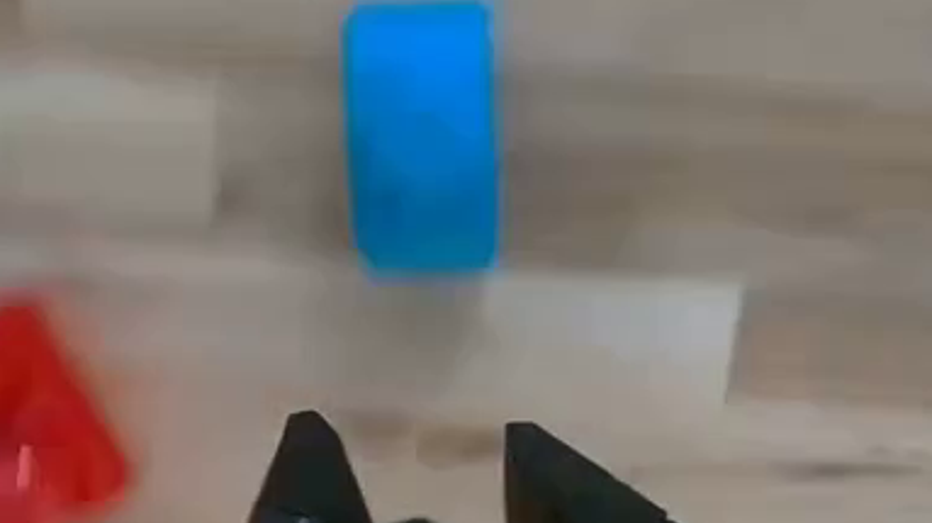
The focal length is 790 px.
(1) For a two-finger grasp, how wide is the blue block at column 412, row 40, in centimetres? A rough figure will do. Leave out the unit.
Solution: 3
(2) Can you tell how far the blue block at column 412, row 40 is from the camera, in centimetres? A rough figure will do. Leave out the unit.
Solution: 17
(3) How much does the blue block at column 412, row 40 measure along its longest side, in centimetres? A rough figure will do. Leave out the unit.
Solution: 6
